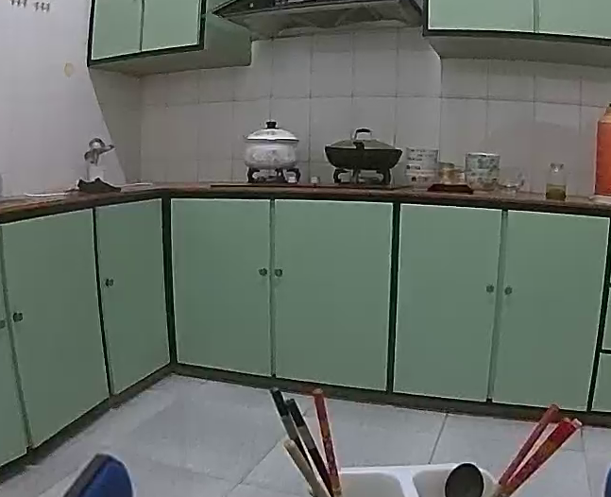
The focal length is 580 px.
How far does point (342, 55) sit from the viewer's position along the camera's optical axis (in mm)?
2495

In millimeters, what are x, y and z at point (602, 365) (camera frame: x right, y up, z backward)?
(999, -384, -1753)

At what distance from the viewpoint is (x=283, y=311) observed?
2160mm

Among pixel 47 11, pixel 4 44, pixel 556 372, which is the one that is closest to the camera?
pixel 556 372

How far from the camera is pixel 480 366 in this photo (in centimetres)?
191.5

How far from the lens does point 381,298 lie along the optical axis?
2.015 meters

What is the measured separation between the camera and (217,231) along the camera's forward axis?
2214mm

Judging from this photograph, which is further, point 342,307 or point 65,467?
point 342,307

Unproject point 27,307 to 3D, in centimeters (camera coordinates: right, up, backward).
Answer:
(-82.9, -15.7, -158.1)

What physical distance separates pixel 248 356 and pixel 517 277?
106.6cm

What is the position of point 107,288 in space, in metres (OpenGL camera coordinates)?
(-0.702, -0.130, -1.967)

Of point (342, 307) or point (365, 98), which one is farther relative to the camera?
point (365, 98)

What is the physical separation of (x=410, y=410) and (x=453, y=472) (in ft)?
5.323

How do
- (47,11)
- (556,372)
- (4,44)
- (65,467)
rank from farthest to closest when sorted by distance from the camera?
(47,11), (4,44), (556,372), (65,467)

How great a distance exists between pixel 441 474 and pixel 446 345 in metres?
1.541

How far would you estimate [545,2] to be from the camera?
1749 millimetres

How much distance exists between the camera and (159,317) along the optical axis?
2.285 metres

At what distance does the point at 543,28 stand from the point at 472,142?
661 mm

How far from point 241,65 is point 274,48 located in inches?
7.21

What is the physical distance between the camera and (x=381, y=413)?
1.999 meters

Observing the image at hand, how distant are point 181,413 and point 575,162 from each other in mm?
1832

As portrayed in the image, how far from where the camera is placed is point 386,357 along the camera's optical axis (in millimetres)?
2037
